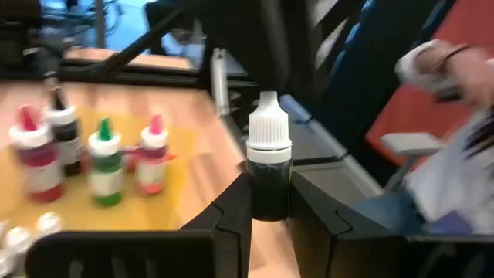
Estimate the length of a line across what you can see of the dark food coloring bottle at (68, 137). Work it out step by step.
True size ≈ 11.2 cm
Edge pixels: (52, 88), (80, 172)
Size in the image = √((80 − 52)² + (172 − 88)²) = 89 px
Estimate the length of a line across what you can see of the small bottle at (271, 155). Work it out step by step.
True size ≈ 1.6 cm
Edge pixels: (247, 155), (291, 155)
Size in the image = 291 − 247 = 44 px
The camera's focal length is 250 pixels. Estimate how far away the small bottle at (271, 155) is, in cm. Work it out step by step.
Depth = focal length × true size ÷ size in the image = 250 × 1.6 ÷ 44 = 9.1 cm
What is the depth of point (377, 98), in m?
1.86
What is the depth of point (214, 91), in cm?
58.5
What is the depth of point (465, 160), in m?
0.57
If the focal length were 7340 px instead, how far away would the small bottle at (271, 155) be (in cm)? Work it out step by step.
Depth = focal length × true size ÷ size in the image = 7340 × 1.6 ÷ 44 = 266.9 cm
